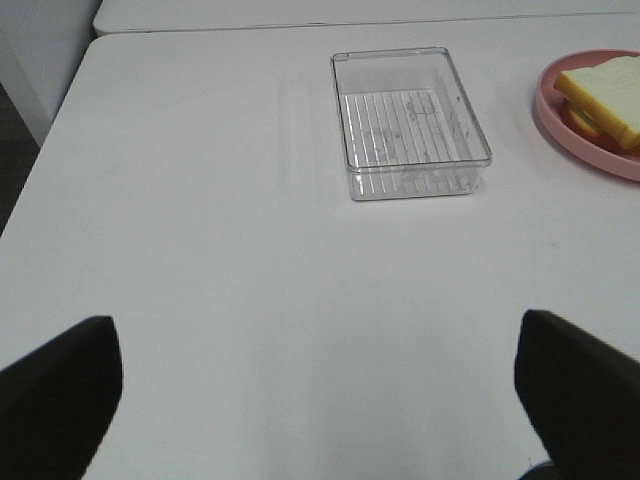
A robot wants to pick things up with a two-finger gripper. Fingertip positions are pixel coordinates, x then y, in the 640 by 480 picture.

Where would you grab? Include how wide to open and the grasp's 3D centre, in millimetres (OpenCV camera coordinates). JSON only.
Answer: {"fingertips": [[437, 125], [482, 122]], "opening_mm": 48, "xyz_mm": [150, -99, 522]}

